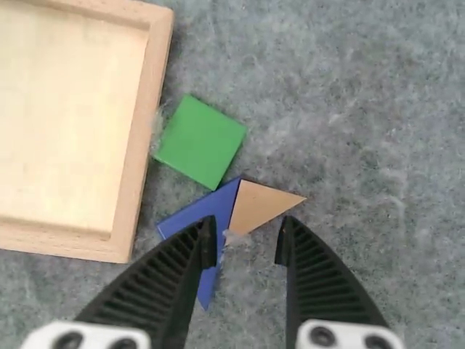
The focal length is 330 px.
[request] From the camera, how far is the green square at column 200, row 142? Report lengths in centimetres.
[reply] 16.3
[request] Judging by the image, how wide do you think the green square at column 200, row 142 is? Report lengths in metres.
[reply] 0.036
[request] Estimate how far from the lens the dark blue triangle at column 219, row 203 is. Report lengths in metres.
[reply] 0.162
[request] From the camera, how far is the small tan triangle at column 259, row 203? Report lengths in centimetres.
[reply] 16.5
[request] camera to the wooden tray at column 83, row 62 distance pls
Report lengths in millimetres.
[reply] 162
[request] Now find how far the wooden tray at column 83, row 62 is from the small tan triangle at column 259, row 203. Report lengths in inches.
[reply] 4.4
